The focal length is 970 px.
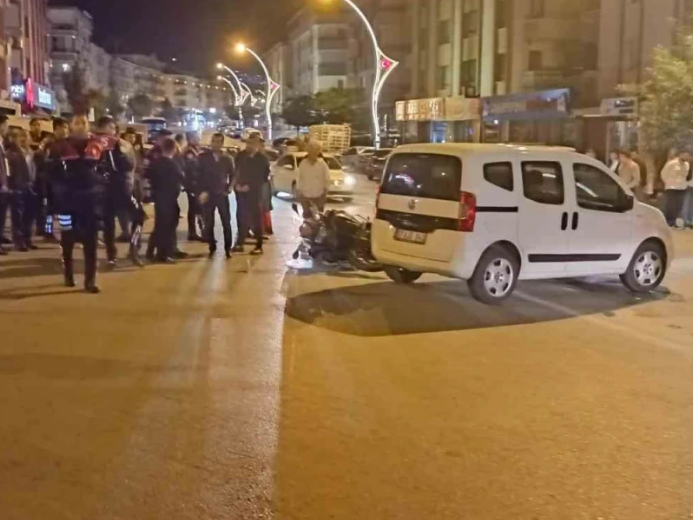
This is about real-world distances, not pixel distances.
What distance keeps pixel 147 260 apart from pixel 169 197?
1000 mm

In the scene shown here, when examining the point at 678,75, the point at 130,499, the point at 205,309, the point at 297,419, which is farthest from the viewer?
the point at 678,75

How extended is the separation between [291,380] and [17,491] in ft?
8.94

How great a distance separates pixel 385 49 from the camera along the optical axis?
241 feet

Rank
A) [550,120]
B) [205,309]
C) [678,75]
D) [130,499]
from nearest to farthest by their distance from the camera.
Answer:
[130,499] < [205,309] < [678,75] < [550,120]

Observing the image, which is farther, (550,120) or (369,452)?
(550,120)

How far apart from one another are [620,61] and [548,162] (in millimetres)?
29875

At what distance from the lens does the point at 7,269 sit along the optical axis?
12.5 metres

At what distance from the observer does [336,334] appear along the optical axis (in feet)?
30.0

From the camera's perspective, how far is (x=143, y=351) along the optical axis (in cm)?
816

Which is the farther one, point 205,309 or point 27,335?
point 205,309

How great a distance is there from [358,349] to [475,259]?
259 cm

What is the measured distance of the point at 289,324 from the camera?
954 centimetres

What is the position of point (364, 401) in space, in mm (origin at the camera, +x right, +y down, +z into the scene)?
(127, 1005, 6899)

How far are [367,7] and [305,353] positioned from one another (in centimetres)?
7345

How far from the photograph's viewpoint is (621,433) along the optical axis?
6331mm

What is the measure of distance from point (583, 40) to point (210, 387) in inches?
1793

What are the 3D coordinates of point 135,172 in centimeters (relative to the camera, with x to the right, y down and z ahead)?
(-314, -130, 1426)

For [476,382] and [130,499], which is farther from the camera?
[476,382]

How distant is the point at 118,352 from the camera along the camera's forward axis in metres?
8.08

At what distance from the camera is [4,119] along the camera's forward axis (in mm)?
13282

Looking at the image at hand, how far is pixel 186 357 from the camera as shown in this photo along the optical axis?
26.3ft

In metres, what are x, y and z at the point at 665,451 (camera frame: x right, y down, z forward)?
(1.95, 1.17, 6.00)
